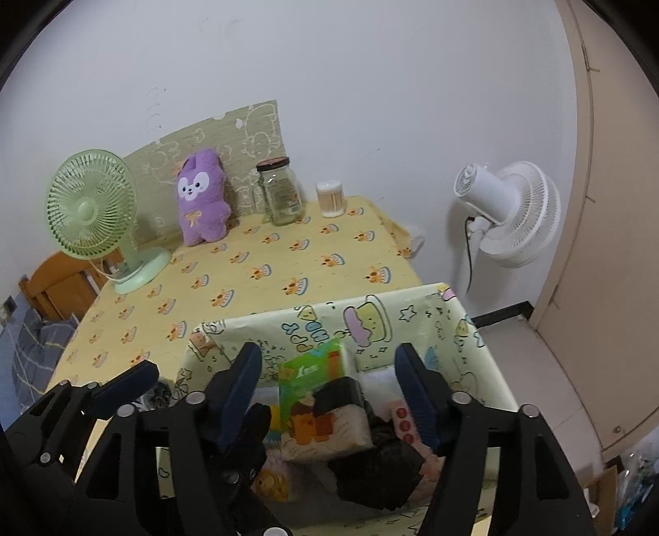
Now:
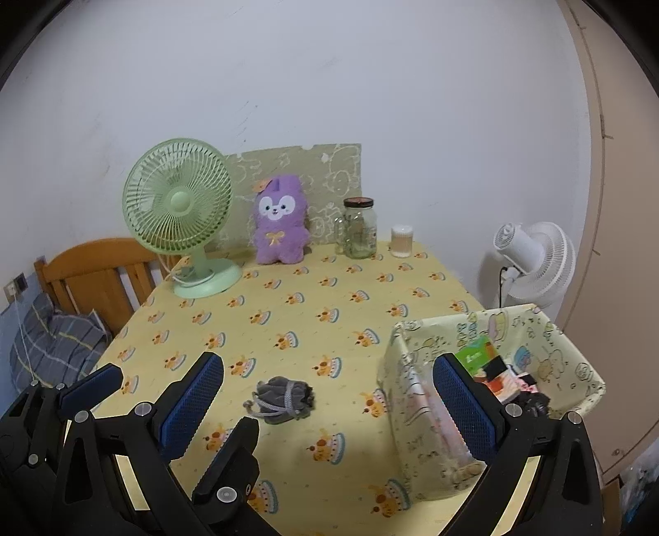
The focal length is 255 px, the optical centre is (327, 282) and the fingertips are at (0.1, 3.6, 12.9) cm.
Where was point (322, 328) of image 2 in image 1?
[211, 314]
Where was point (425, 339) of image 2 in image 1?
[242, 344]
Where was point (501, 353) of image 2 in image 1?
[384, 360]
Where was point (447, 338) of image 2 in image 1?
[273, 342]
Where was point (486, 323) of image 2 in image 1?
[339, 321]
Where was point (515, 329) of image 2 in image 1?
[412, 324]
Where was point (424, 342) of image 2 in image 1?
[242, 346]
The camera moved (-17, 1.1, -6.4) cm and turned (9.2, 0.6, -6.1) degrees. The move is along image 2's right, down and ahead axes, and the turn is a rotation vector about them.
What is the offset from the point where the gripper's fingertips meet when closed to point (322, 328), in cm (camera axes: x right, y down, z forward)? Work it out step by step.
Match in image 1: (211, 314)
Lens distortion: too large to triangulate
Depth by eye ≈ 38.9 cm
Right of the camera = (x − centre x) × depth ÷ focal length = (322 − 327) × 38.9 ÷ 255 = -0.8 cm
Down from the camera = (y − centre y) × depth ÷ focal length = (328 − 282) × 38.9 ÷ 255 = 7.0 cm
From the fingertips = (right, down, depth) − fingertips = (-0.8, 7.0, 38.9) − (0.1, 3.6, 12.9) = (-0.9, 3.4, 26.0) cm
Between the fingers? no
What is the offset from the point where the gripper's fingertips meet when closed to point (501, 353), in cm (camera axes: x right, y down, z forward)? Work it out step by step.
Match in image 1: (384, 360)
Lens distortion: too large to triangulate
Depth by eye ≈ 25.3 cm
Right of the camera ≈ 21.6 cm
Down from the camera ≈ 8.8 cm
From the fingertips = (right, down, depth) − fingertips = (21.6, 8.8, 25.3) − (0.1, 3.6, 12.9) = (21.5, 5.2, 12.4) cm
Between the fingers? no
